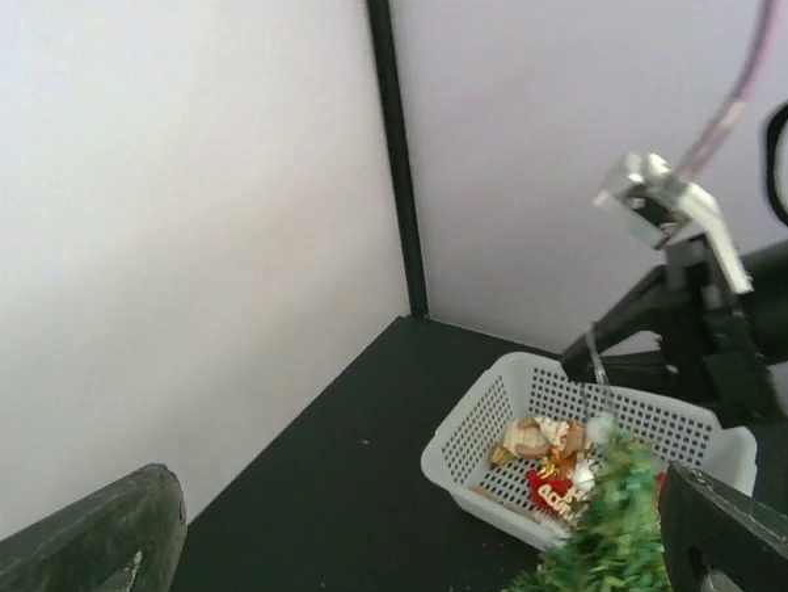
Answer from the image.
(1) Forward distance along the gripper's pointing direction, fingertips to the foliage?
Solution: Approximately 2.1 in
(2) how much do i slide the jaws over and up or down so they're lined up on the foliage
Solution: 2.6 in to the right, 3.7 in down
